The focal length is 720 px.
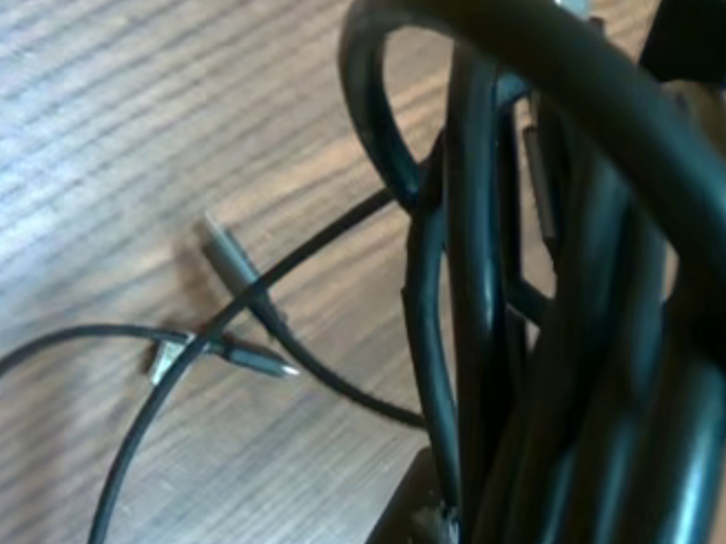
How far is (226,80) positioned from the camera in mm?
256

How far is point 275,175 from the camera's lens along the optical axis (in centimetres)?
26.3

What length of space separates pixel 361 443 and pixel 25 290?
0.12 meters

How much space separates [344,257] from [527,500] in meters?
0.21

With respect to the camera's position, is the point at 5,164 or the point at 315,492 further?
the point at 315,492

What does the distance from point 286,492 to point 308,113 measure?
0.442 ft

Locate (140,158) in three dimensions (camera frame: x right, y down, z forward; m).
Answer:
(-0.069, -0.036, 0.242)

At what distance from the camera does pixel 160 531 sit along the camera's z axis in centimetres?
24.0

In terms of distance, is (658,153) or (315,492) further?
(315,492)

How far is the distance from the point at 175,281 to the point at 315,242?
0.05 meters

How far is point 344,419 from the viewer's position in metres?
0.27

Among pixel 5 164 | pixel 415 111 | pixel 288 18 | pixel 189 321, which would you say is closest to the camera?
pixel 5 164

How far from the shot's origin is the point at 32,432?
0.736 feet

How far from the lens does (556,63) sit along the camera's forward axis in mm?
60

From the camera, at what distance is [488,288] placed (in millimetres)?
87

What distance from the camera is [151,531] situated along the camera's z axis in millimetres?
238

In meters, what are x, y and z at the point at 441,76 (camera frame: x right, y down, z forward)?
(0.034, -0.084, 0.303)

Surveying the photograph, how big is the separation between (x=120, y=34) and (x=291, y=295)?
0.10 meters

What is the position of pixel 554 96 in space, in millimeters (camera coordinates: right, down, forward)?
(17, -15, 61)

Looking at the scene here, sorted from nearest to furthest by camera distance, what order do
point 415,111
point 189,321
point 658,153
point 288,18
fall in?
point 658,153, point 189,321, point 288,18, point 415,111

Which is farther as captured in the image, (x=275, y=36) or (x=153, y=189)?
(x=275, y=36)

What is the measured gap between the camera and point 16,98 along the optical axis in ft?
0.74
